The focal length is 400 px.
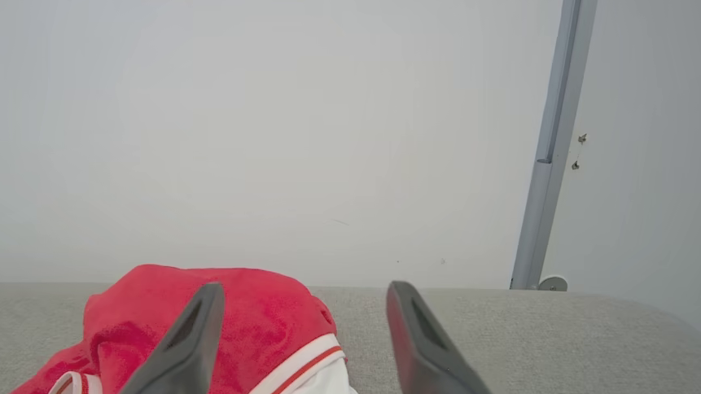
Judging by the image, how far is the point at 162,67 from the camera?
1.676 ft

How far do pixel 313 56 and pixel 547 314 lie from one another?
1.279ft

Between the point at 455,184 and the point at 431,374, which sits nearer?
the point at 431,374

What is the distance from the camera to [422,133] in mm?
552

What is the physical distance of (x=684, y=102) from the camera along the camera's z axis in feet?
2.001

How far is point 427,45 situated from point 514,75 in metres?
0.113

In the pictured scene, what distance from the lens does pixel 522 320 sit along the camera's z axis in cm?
39.8

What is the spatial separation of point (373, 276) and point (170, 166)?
1.115ft

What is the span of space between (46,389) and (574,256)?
714mm

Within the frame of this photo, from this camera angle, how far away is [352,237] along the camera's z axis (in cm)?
59.5

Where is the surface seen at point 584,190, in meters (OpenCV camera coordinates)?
(0.346, -0.007, 0.649)

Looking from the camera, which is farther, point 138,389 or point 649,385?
point 649,385

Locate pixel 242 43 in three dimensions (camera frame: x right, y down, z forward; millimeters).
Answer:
(-137, -193, 507)

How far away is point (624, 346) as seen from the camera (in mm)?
366

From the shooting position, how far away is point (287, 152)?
1.813ft

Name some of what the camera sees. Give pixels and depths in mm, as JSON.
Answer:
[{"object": "garment", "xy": [273, 330], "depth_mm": 259}]

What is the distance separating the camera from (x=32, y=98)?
0.514 meters

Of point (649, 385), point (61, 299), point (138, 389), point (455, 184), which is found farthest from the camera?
point (455, 184)
